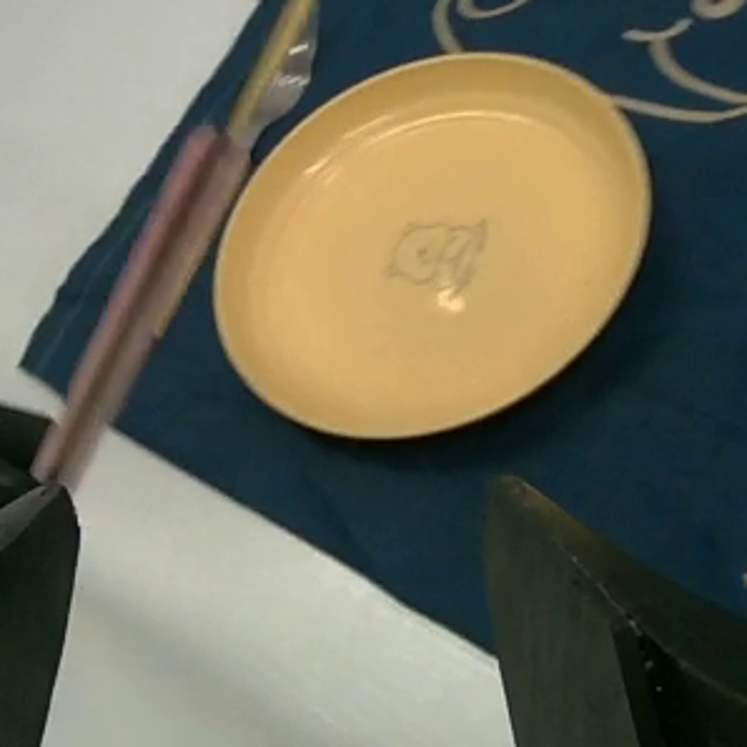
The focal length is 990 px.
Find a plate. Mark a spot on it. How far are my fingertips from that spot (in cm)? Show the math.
Where the fingertips would meet: at (278, 501), depth ~ 14.9 cm
Plate: at (439, 239), depth ~ 45.7 cm
Forward = object depth - fingertip depth = 45.7 - 14.9 = 30.8 cm
Right of the fingertips ~ 6.4 cm
Down from the fingertips ~ -8.1 cm
Straight-line distance = sqrt(forward**2 + right**2 + down**2) = sqrt(30.8**2 + 6.4**2 + (-8.1)**2) = 32.5 cm
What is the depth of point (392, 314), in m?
0.450
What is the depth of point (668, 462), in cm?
36.9
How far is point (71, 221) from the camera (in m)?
0.581
